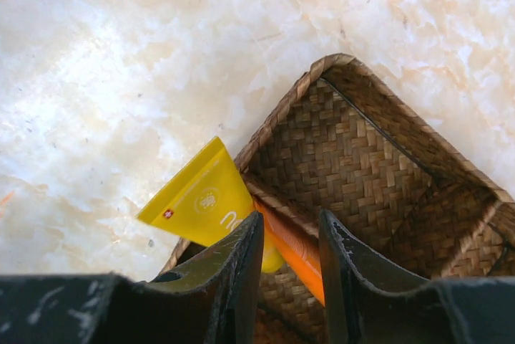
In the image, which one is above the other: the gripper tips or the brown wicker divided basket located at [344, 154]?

The brown wicker divided basket located at [344, 154] appears above the gripper tips in the image.

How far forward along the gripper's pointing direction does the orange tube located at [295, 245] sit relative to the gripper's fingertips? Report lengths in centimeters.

About 0.8 centimeters, forward only.

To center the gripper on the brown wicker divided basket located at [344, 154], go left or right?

Right!

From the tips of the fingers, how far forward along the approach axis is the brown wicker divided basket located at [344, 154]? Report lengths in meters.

Estimated 0.102 meters.

